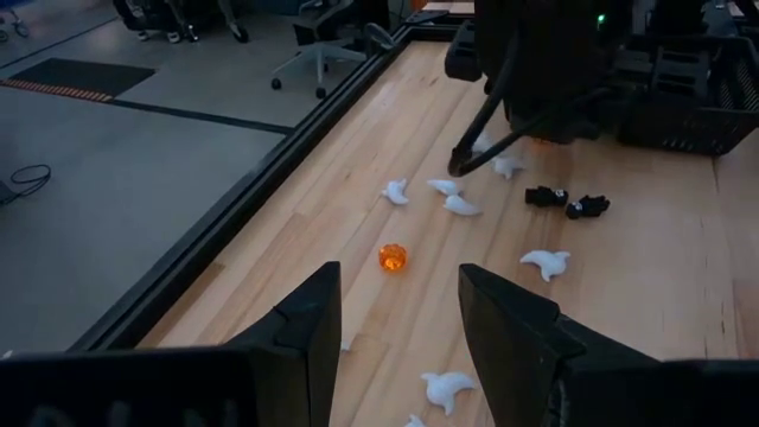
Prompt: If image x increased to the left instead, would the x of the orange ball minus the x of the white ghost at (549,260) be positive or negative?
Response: positive

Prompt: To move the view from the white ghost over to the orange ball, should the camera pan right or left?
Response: left

